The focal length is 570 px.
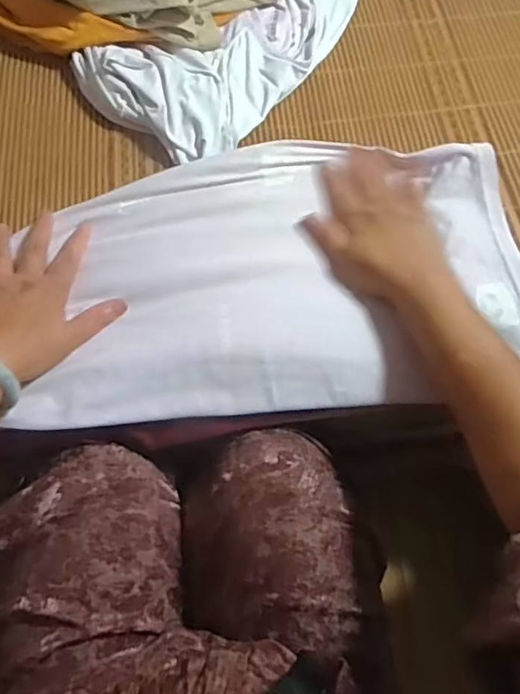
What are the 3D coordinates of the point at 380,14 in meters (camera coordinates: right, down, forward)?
(0.149, -0.411, 0.669)

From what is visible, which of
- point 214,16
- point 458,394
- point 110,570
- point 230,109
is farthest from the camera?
point 214,16

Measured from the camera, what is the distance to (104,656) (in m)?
0.476

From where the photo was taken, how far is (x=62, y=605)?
46.8 cm

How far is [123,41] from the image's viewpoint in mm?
589

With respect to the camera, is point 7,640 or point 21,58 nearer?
point 7,640

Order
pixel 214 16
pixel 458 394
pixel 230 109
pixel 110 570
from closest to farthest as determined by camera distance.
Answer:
pixel 458 394 → pixel 110 570 → pixel 230 109 → pixel 214 16

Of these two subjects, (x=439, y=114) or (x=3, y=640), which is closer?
(x=3, y=640)

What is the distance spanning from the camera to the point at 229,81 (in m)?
0.584

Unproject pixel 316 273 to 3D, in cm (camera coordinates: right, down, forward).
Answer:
(5.2, -6.9, 52.5)

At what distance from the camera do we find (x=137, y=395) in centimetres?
48.3

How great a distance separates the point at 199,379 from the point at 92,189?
23.6 cm

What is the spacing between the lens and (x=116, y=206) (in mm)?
537

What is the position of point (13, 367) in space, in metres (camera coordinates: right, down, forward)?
(-0.190, 0.015, 0.437)

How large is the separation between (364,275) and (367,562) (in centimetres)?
25.6

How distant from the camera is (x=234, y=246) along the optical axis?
1.733 ft

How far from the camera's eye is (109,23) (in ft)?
1.888

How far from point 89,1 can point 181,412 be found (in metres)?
0.443

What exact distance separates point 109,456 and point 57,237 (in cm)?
20.7

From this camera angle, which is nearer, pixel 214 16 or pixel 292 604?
pixel 292 604

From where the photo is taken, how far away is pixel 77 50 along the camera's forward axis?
0.587 metres

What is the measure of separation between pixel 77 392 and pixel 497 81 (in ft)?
1.853

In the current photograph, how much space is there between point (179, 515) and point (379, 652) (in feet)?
0.676
